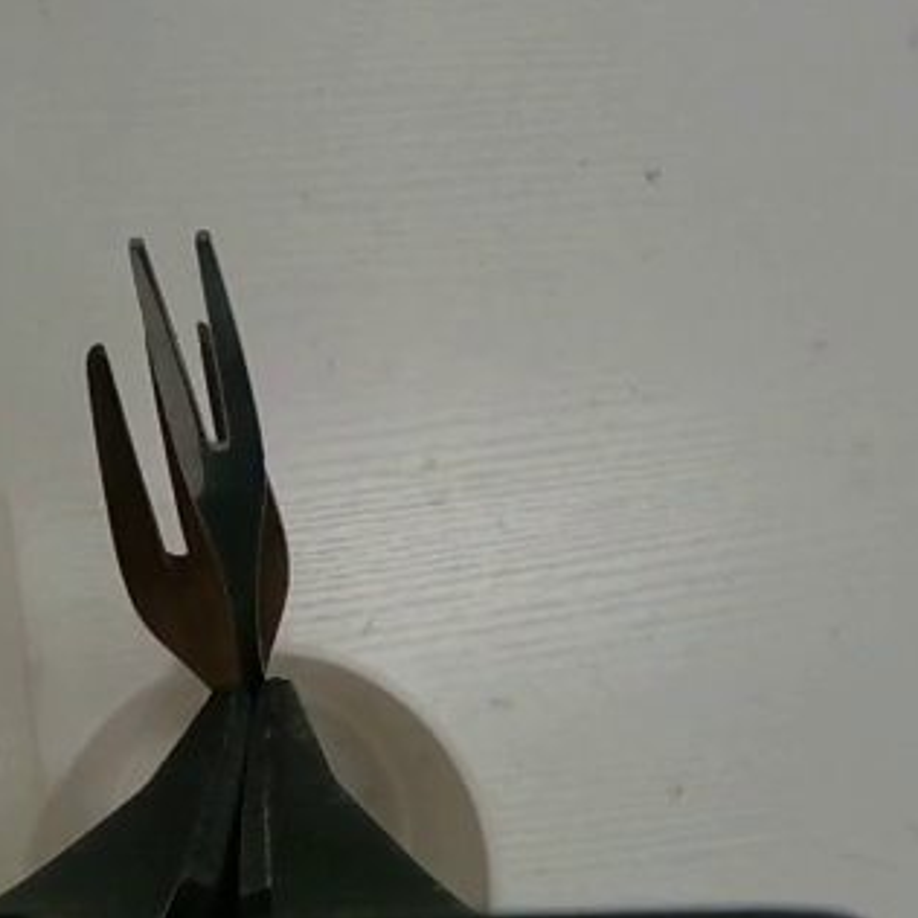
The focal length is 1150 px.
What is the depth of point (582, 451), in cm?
27.9
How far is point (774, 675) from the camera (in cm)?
27.3
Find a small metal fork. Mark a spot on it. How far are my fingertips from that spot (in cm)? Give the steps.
Where the fingertips would meet: at (258, 709), depth ≈ 14.9 cm
Small metal fork: at (213, 596), depth ≈ 15.5 cm
Ahead = object depth - fingertip depth = 15.5 - 14.9 = 0.6 cm
Right of the fingertips ≈ -0.6 cm
Down from the fingertips ≈ -1.4 cm
Total distance = √(ahead² + right² + down²) = √(0.6² + (-0.6)² + (-1.4)²) = 1.6 cm
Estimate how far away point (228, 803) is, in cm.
10.1
